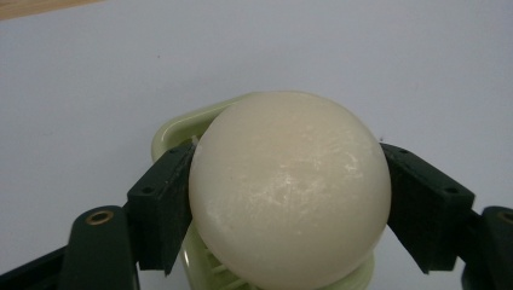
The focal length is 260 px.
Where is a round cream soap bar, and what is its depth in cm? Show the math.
Position in the image: (289, 178)
Edges: (190, 190), (390, 190)
Apparent span = 390 - 190 = 200 px
Physical span ~ 5.9 cm
Depth = focal length * physical span / apparent span = 260 * 5.9 / 200 = 7.7 cm
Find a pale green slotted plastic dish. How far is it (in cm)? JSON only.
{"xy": [208, 274], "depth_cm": 12.2}
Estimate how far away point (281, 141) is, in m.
0.077
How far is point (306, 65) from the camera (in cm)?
22.0
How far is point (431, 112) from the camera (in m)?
0.203
